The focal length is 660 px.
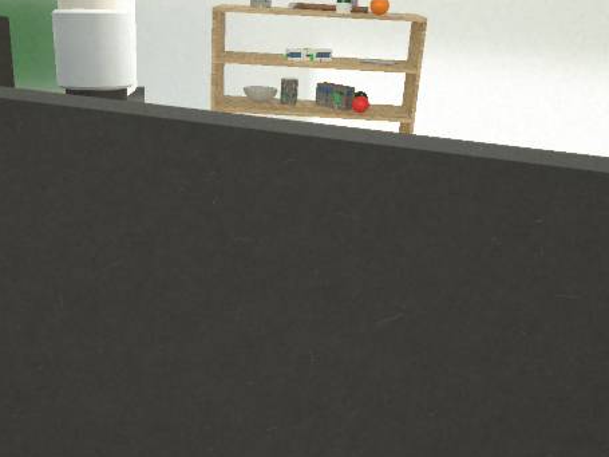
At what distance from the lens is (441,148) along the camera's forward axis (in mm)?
207

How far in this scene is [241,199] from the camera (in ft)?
0.74

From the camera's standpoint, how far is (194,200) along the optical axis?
0.759 feet

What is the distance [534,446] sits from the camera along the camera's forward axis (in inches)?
8.88

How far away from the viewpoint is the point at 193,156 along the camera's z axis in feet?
0.74

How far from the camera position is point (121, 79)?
61.4cm

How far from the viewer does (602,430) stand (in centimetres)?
21.7
